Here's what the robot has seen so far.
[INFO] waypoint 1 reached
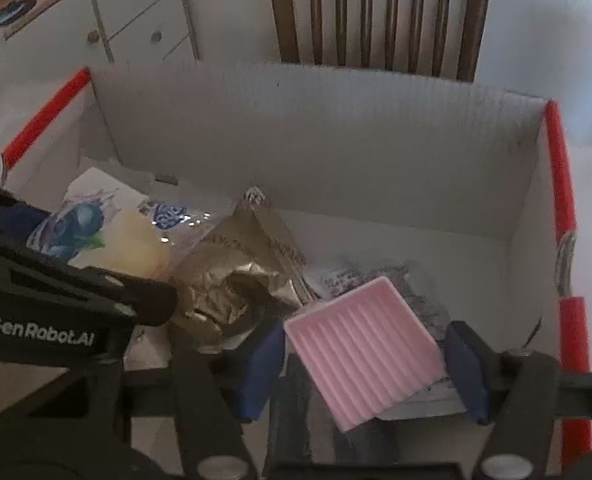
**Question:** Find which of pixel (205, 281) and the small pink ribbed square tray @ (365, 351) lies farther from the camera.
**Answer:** Pixel (205, 281).

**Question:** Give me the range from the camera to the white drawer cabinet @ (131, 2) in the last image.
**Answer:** 0.856 metres.

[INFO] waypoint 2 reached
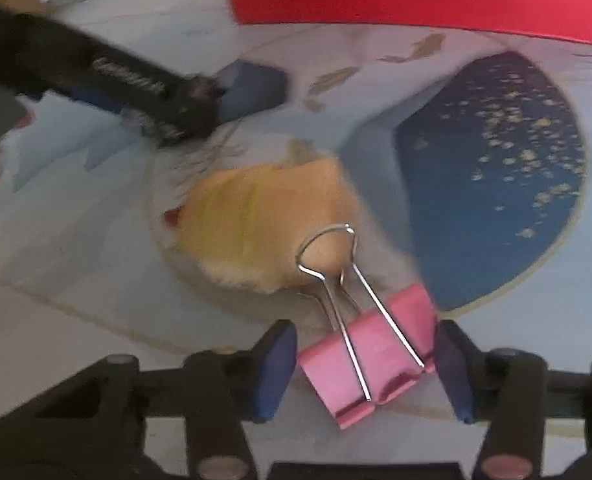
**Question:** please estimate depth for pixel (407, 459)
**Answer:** 0.150 metres.

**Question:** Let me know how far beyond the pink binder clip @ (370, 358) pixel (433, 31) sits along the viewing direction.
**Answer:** 0.156 metres.

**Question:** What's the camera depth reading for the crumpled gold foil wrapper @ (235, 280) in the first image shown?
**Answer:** 0.237 metres.

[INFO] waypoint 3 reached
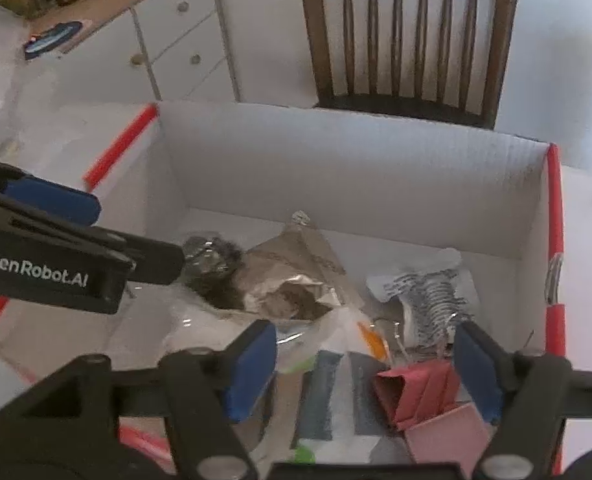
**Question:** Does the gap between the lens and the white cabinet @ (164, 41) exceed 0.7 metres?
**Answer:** Yes.

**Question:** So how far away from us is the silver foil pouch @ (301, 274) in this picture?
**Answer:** 0.290 metres.

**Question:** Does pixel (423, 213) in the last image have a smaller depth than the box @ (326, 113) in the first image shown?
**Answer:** No.

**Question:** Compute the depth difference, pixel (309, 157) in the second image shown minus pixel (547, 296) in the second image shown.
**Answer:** 0.075 metres.

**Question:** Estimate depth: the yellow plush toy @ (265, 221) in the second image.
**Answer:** 0.163 metres.

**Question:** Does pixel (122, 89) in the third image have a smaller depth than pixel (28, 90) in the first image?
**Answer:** No.

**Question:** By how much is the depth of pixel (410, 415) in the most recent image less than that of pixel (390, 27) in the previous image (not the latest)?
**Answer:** 0.077 metres.

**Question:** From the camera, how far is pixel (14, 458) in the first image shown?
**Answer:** 0.056 metres.

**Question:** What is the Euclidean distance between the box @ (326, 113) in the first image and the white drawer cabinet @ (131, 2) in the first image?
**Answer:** 0.815 metres.

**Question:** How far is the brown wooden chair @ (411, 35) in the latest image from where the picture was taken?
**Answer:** 0.964 metres.

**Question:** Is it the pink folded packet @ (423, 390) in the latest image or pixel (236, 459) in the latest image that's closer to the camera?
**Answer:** Pixel (236, 459) in the latest image.

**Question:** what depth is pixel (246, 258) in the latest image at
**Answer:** 0.311 metres.

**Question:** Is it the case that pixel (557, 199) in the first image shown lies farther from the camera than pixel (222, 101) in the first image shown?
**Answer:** No.

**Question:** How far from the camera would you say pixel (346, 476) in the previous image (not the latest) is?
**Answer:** 0.057 metres.

